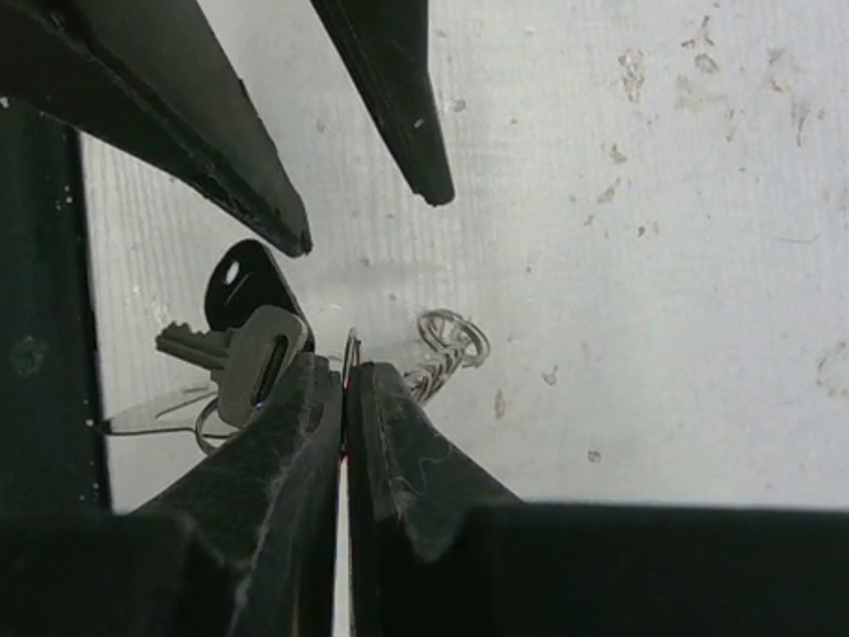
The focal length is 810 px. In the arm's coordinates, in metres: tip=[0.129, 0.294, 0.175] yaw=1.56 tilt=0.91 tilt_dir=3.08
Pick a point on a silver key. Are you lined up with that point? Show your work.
Silver key: at (246, 356)
Going straight down, the gripper lands at: (320, 333)
Gap right in the image ≈ -0.018 m
Gap up in the image ≈ 0.002 m
Image right, in the arm's axes = (cos(yaw), sin(yaw)) = (cos(1.56), sin(1.56)) = (0.011, 1.000)
Image up, in the arm's axes = (-sin(yaw), cos(yaw)) = (-1.000, 0.011)
Move = gap right × image right + gap up × image up = -0.018 × (0.011, 1.000) + 0.002 × (-1.000, 0.011) = (-0.002, -0.018) m
New position = tip + move = (0.129, 0.294) + (-0.002, -0.018) = (0.127, 0.276) m
Length of the move = √((-0.002)² + (-0.018)²) = 0.018 m
Lined up (within 0.02 m)? 0.018 < 0.02, so yes
